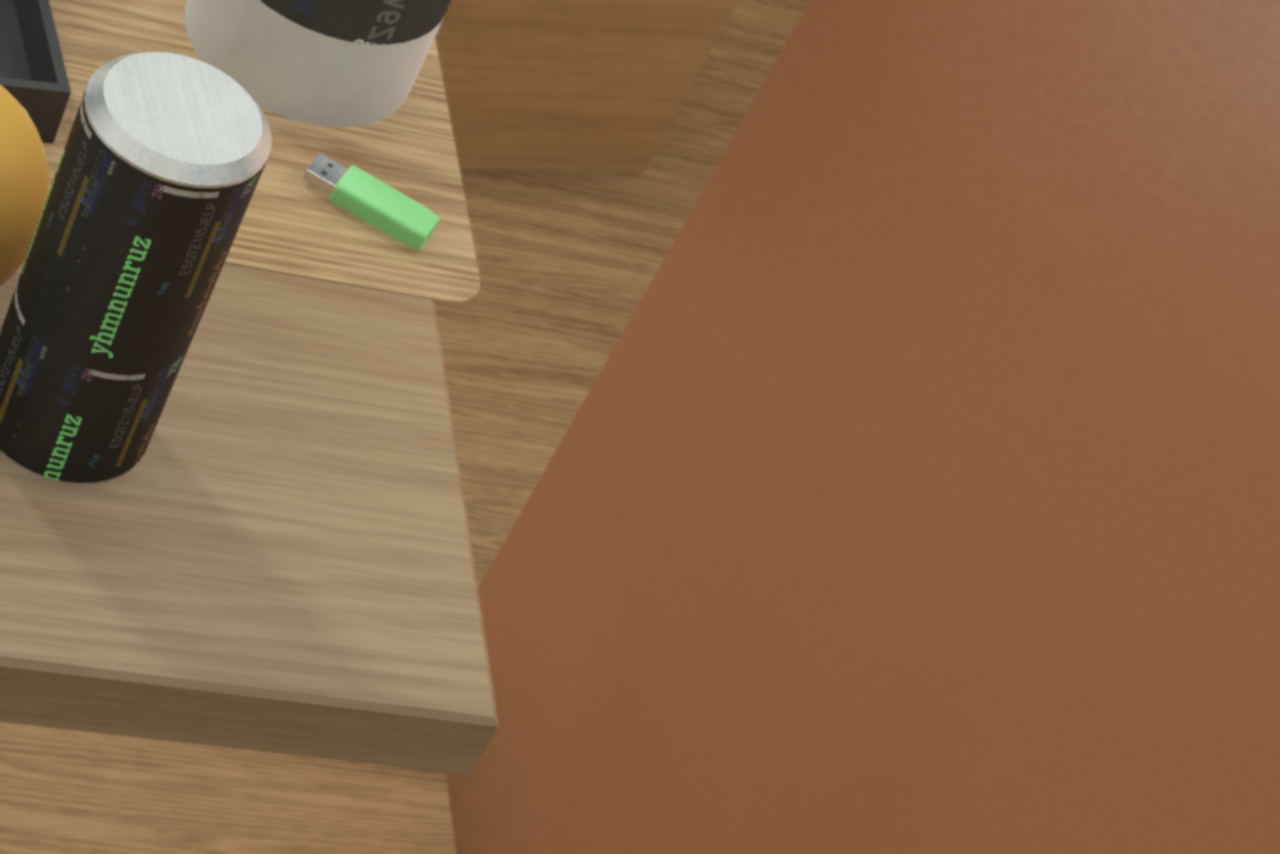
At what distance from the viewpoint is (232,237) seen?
2.544 ft

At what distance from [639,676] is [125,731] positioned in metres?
0.79

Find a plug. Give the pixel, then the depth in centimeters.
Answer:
[373, 201], 95.9 centimeters

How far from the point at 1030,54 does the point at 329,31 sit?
0.43 meters

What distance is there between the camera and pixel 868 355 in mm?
1383

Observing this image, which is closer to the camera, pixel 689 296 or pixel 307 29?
pixel 307 29

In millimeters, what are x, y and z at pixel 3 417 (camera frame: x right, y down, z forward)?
(-189, -3, 813)

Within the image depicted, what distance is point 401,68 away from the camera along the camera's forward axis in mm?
989

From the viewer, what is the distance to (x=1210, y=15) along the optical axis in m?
1.15

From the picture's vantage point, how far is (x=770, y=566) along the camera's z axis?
144.7cm

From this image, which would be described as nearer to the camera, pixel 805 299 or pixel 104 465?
pixel 104 465

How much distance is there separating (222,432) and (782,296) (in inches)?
25.81

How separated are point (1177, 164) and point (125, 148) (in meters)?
0.55

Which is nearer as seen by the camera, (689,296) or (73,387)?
(73,387)

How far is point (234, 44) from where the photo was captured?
97.4cm

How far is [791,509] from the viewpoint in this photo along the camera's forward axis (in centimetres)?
143.5

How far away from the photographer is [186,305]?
2.564ft

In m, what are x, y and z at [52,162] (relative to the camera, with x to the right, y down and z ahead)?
(-0.197, -0.089, 0.921)
